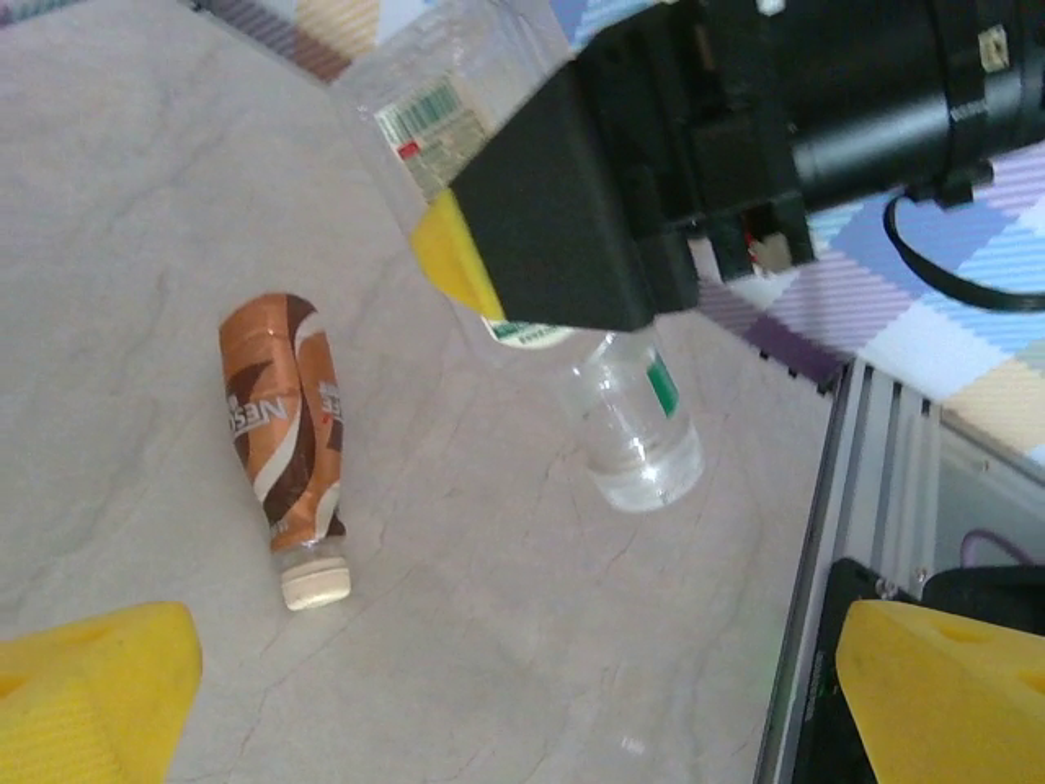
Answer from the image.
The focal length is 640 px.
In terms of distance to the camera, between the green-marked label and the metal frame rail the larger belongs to the metal frame rail.
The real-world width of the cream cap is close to 21 millimetres.
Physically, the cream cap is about 32 millimetres in length.
